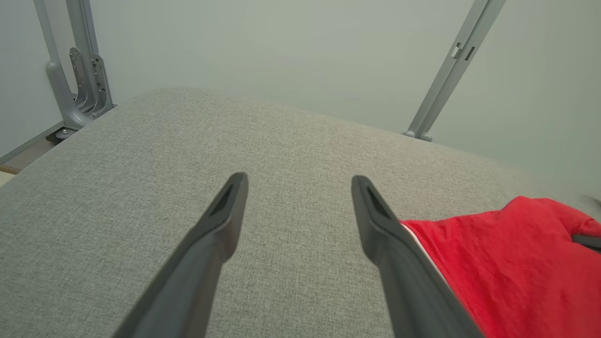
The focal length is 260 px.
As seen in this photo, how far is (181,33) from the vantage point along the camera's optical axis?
66.9 cm

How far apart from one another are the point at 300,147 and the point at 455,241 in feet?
0.654

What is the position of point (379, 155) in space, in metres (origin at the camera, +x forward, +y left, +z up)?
(0.371, -0.110, 0.019)

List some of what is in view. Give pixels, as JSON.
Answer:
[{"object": "garment", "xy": [526, 274]}]

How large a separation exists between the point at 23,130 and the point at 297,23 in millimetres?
698

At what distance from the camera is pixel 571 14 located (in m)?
0.583

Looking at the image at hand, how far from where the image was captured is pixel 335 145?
36.9cm

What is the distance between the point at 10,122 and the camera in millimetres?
526

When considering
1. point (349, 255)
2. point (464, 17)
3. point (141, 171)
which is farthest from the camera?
point (464, 17)

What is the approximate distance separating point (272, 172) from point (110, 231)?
0.160 m

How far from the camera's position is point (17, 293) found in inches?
6.19

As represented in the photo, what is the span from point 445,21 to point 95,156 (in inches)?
29.19

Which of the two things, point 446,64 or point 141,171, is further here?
point 446,64

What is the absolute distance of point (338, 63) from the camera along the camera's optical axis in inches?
27.20

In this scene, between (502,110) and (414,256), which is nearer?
(414,256)

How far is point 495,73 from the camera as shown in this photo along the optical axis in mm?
678

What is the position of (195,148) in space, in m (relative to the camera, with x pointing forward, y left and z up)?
(0.301, 0.123, 0.024)

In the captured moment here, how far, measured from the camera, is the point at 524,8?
0.590 metres
